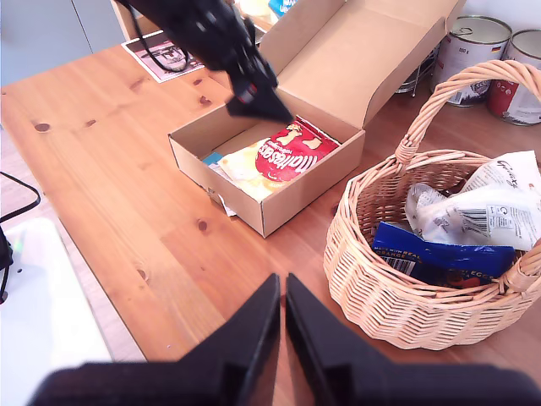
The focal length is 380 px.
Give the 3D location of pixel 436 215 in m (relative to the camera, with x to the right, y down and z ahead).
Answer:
(0.146, 0.009, 0.350)

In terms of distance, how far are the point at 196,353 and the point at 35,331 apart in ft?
1.411

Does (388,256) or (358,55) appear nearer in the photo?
(388,256)

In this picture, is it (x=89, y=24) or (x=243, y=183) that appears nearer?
(x=243, y=183)

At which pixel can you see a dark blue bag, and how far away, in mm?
(439, 258), 313 mm

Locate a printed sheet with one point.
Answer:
(156, 55)

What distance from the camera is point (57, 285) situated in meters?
0.457

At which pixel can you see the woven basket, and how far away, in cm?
(380, 287), 32.7 cm

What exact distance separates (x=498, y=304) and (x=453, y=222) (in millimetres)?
77

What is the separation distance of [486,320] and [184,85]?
2.168 ft

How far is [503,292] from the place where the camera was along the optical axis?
29.7cm

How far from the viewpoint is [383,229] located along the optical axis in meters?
0.316

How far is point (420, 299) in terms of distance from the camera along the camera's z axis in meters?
0.300

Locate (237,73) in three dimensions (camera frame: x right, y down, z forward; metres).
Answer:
(-0.038, -0.130, 0.377)

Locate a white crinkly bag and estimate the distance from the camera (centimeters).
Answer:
(473, 211), 32.3 centimeters

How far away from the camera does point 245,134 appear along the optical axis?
2.120 ft

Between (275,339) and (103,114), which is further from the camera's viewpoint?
(103,114)

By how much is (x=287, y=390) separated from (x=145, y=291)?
7.80 inches

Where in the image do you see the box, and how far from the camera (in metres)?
[279, 203], 0.468 metres

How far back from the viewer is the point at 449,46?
0.637 metres

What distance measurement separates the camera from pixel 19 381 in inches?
15.09

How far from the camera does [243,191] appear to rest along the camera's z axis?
0.459 metres
